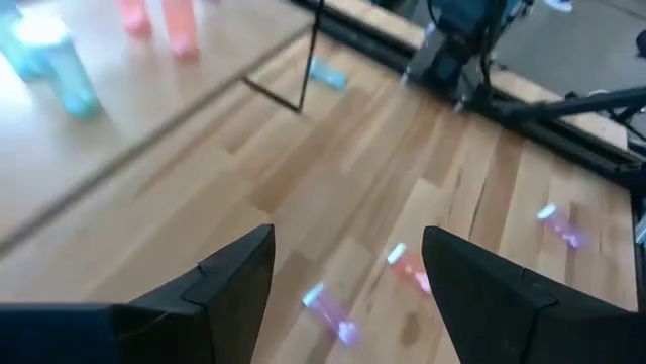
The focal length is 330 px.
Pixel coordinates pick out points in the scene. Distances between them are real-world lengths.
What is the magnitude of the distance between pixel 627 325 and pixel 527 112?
0.592m

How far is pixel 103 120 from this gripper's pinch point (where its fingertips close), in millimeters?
228

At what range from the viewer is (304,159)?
0.448m

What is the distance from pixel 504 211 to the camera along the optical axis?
46.0 centimetres

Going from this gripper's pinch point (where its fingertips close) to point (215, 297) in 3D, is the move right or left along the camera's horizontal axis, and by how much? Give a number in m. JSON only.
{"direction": "left", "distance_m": 0.031}

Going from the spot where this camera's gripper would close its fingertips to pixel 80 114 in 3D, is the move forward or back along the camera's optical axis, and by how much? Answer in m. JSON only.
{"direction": "forward", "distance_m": 0.130}

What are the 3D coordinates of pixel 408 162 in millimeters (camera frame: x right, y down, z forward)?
(122, -33, 481)

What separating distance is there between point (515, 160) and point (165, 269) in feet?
1.723

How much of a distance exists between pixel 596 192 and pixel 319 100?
467 mm

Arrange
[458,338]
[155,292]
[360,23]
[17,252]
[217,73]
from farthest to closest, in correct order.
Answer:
[360,23] → [17,252] → [217,73] → [458,338] → [155,292]

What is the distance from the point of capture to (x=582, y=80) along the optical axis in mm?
2336

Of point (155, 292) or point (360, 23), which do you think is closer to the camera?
point (155, 292)

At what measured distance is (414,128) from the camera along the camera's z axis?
1.720 ft

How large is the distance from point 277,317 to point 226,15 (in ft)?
1.042

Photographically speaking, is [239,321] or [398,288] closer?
[239,321]

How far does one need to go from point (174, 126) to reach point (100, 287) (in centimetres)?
18.4

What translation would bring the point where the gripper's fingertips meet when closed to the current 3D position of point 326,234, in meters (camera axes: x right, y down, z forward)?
(-0.009, 0.040, 0.281)

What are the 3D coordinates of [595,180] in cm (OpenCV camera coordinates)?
(44.6, -0.7, 53.4)

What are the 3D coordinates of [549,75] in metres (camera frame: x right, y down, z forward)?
(1.593, -0.775, 2.297)

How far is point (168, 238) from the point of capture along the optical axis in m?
0.352

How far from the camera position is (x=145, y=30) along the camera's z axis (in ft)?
1.003

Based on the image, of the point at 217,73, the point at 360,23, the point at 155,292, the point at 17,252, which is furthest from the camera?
the point at 360,23

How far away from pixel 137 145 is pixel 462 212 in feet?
1.288

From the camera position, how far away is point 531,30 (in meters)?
2.638

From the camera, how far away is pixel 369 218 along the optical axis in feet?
1.355

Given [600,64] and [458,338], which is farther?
[600,64]

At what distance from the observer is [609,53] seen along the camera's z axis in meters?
2.672
